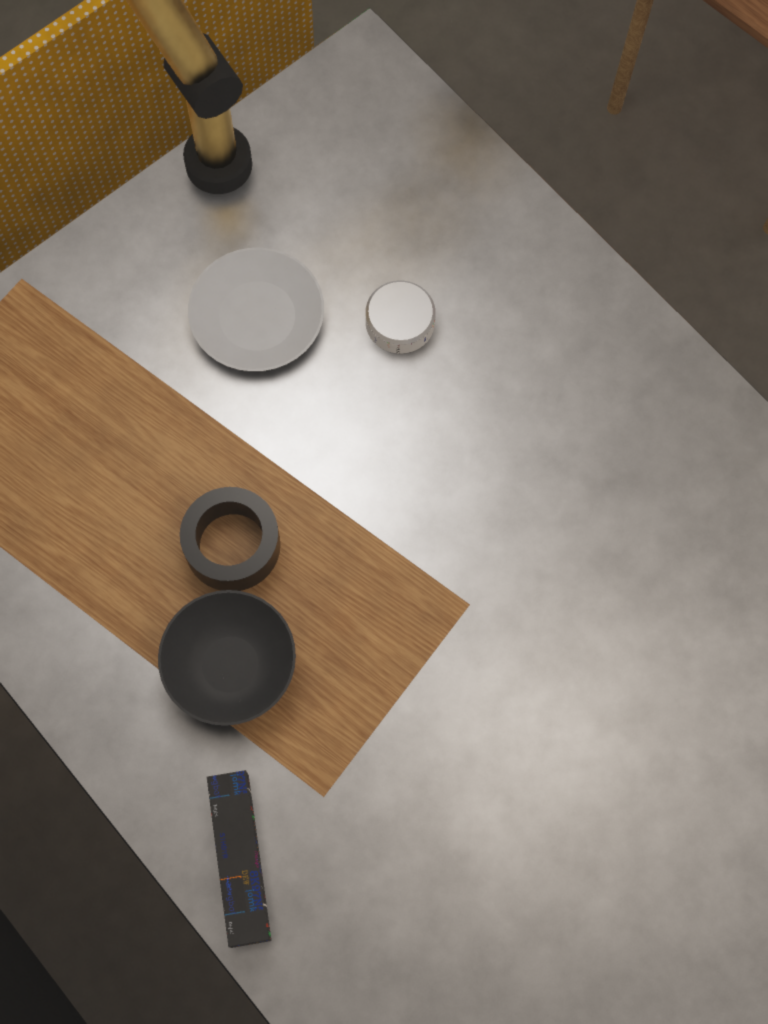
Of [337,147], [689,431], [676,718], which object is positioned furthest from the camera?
[337,147]

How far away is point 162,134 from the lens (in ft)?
6.787

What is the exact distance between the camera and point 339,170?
1.830 metres

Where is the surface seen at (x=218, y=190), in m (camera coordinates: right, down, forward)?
(-0.208, -0.403, 1.804)

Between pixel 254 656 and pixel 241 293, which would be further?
pixel 241 293

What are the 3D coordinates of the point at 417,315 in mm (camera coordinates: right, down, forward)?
(40, -236, 1730)

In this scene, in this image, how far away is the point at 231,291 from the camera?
69.71 inches

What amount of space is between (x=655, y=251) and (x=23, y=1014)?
1.693 meters

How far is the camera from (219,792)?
154.6 centimetres

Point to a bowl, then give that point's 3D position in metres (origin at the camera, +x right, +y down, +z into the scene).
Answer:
(226, 657), at (-0.178, 0.165, 1.628)

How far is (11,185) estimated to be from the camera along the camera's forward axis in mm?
1910

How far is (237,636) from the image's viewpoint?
5.366 feet

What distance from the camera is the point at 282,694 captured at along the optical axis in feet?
5.167

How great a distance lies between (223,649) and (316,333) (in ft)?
1.305

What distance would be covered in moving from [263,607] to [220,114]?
581mm

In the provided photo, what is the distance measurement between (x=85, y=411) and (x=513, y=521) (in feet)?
1.731

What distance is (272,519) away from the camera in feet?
5.359

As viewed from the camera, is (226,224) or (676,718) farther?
(226,224)
